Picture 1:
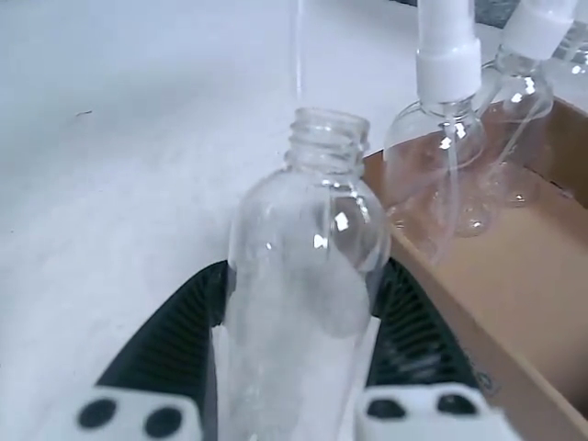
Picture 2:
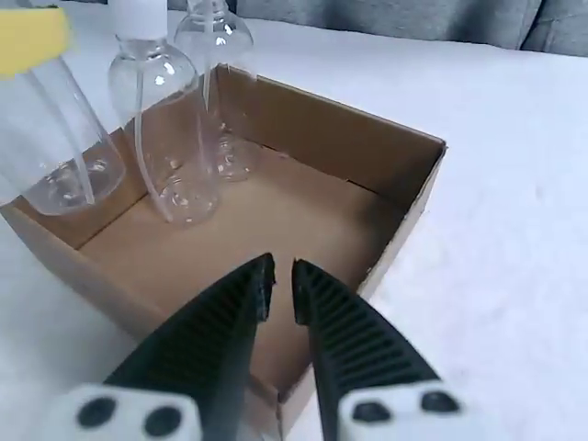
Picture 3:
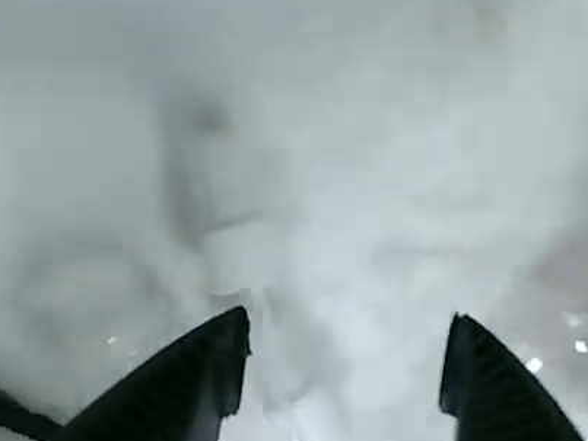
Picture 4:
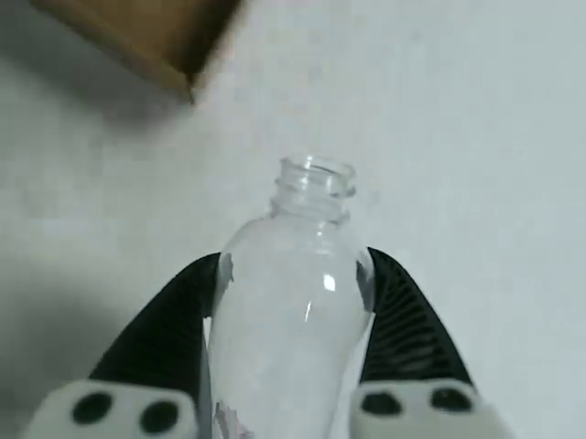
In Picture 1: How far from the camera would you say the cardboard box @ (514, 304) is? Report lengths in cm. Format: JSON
{"answer_cm": 22.0}
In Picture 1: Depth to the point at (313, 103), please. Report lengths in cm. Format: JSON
{"answer_cm": 35.6}
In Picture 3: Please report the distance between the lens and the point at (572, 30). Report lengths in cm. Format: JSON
{"answer_cm": 19.7}
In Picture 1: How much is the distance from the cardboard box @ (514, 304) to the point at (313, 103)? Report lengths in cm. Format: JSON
{"answer_cm": 22.5}
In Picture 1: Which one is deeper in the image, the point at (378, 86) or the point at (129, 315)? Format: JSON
{"answer": "point at (378, 86)"}
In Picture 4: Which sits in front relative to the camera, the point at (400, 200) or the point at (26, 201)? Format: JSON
{"answer": "point at (26, 201)"}
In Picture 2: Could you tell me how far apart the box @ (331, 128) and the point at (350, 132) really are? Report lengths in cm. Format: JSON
{"answer_cm": 1.4}
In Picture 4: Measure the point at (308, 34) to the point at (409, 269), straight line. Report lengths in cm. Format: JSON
{"answer_cm": 15.4}
